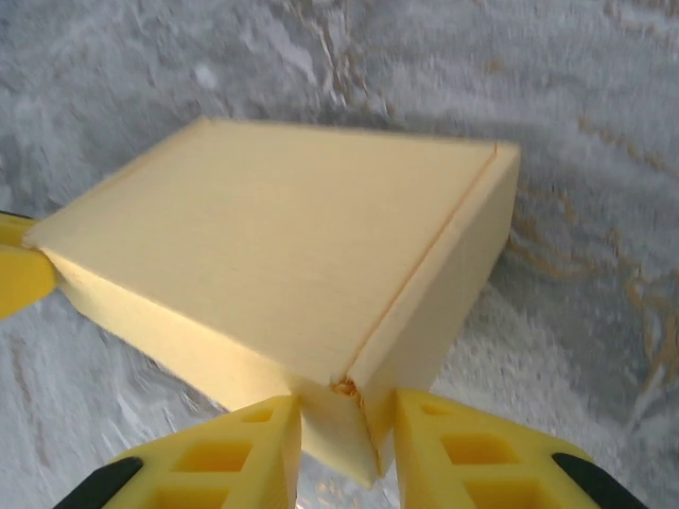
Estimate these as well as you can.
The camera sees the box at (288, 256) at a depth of 111 mm.
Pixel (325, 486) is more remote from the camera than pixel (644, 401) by 45 mm.
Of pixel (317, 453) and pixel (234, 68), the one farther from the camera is pixel (234, 68).
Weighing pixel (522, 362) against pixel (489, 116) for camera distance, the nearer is pixel (522, 362).
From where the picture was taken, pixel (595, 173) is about 150 mm away.
